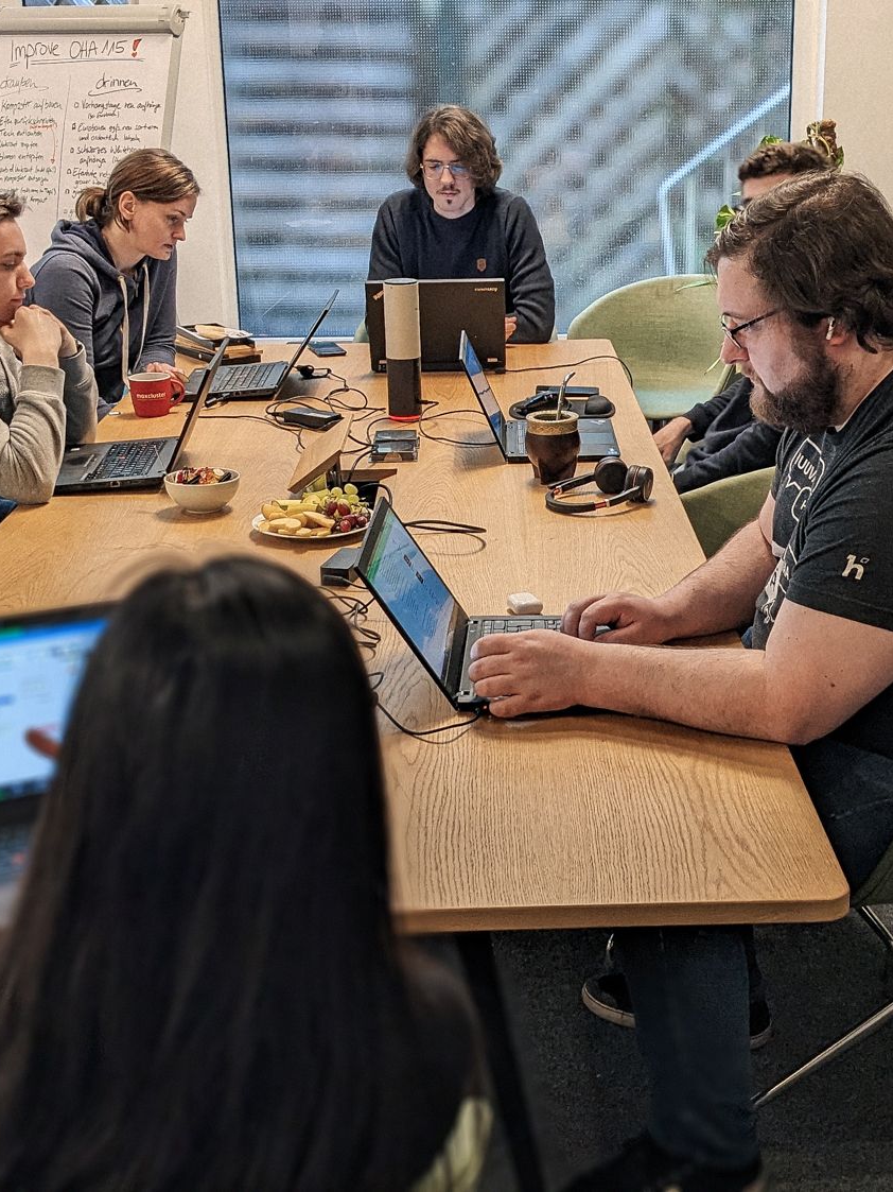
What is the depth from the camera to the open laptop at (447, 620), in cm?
190.3
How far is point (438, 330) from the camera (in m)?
3.883
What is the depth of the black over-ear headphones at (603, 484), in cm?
271.9
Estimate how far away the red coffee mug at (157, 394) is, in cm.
355.7
